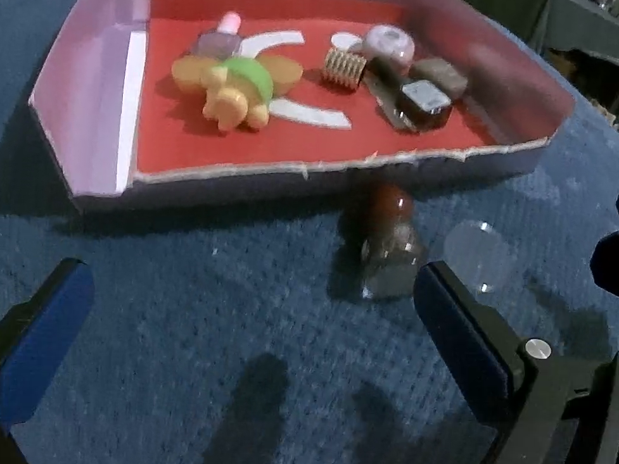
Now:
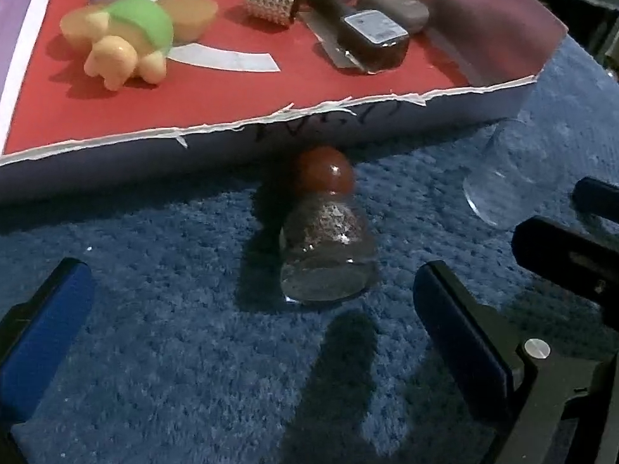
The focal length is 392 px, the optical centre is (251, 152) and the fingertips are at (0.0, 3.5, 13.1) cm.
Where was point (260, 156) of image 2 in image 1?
[343, 190]
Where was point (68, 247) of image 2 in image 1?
[197, 249]
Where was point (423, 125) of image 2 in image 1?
[463, 175]
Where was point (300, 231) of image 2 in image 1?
[377, 244]
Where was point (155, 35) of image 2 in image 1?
[263, 91]
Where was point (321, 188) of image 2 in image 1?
[392, 214]
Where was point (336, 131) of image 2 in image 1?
[400, 176]
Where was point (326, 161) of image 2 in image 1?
[394, 195]
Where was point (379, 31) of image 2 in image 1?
[429, 100]
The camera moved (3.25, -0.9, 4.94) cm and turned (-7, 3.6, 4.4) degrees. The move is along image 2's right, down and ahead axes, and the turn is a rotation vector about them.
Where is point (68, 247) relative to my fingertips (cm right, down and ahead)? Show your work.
Same point in image 1: (197, 249)
Lens distortion: too large to triangulate
Depth ~ 12.6 cm
Right of the camera ~ -6.5 cm
Down from the camera ~ 3.4 cm
From the fingertips = (right, down, depth) - fingertips = (-6.5, 3.4, 12.6) - (0.0, 3.5, 13.1) = (-6.5, -0.1, -0.5) cm
Between the fingers? no
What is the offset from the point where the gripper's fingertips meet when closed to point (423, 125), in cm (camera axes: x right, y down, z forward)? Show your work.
Same point in image 1: (463, 175)
Lens distortion: too large to triangulate
Depth ~ 16.8 cm
Right of the camera ~ 7.9 cm
Down from the camera ~ -1.3 cm
From the fingertips = (right, down, depth) - fingertips = (7.9, -1.3, 16.8) - (0.0, 3.5, 13.1) = (7.9, -4.8, 3.7) cm
Between the fingers? no
